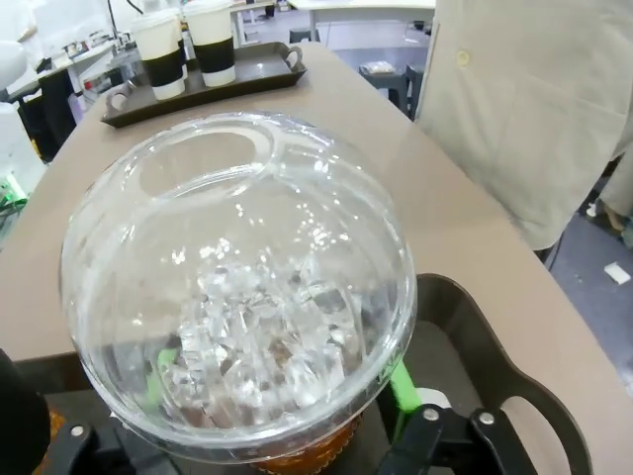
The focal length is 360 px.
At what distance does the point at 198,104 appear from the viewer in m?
0.580

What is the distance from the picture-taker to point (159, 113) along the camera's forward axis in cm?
56.0

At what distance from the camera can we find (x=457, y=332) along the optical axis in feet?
0.736

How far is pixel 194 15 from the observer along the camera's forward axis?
491 mm

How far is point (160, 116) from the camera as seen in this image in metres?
0.563

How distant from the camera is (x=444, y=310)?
23.6cm
